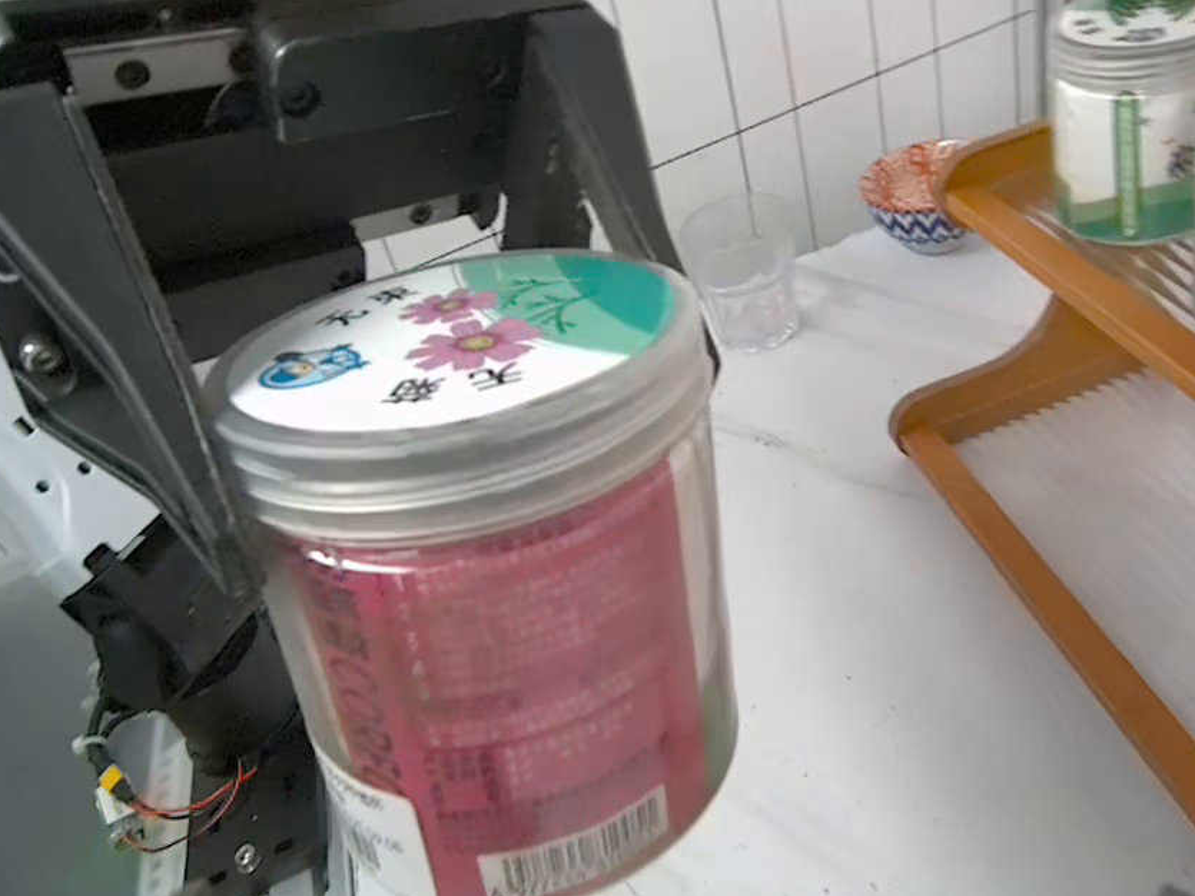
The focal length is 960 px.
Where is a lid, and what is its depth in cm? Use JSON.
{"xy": [481, 390], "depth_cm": 13.1}
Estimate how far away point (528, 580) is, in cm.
13.0
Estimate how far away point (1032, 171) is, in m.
0.52
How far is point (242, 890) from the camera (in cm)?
47.2
